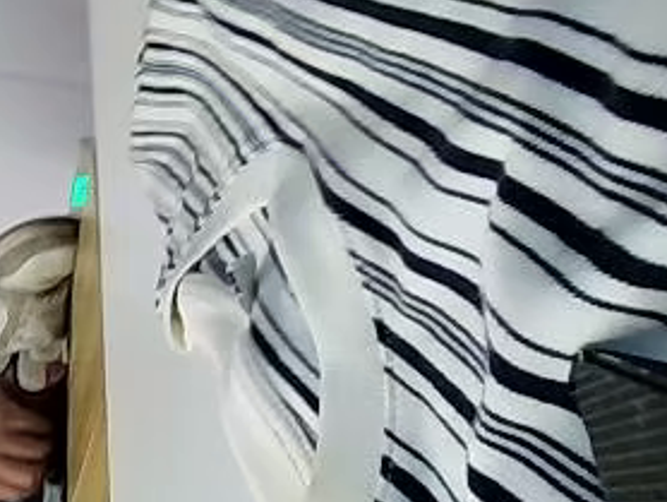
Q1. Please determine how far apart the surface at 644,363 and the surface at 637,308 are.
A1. 0.5 in

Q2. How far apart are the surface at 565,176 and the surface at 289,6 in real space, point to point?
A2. 4.7 in

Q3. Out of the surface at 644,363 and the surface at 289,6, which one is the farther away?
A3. the surface at 289,6

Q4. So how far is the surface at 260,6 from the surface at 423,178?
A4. 4.1 in

